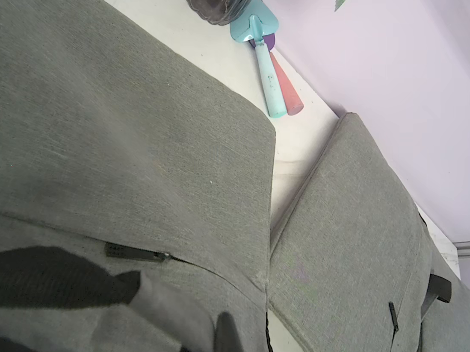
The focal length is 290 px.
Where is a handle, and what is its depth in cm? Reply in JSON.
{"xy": [277, 110], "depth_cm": 42.7}
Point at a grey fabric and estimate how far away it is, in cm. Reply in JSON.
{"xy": [351, 240], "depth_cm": 39.1}
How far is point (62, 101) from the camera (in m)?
0.21
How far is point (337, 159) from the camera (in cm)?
43.9
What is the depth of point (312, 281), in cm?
33.4
